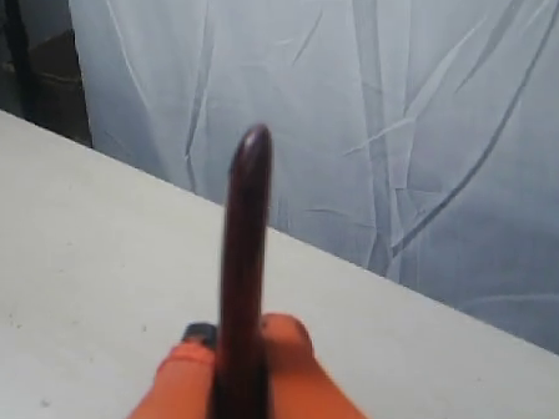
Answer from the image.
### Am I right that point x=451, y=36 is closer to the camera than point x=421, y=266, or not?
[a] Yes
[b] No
a

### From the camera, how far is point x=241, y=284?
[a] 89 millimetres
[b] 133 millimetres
a

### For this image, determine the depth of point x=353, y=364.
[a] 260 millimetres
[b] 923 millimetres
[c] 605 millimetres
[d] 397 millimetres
d

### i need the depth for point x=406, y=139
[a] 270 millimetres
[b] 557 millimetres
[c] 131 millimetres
b

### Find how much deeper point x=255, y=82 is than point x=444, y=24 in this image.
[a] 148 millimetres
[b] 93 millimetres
a

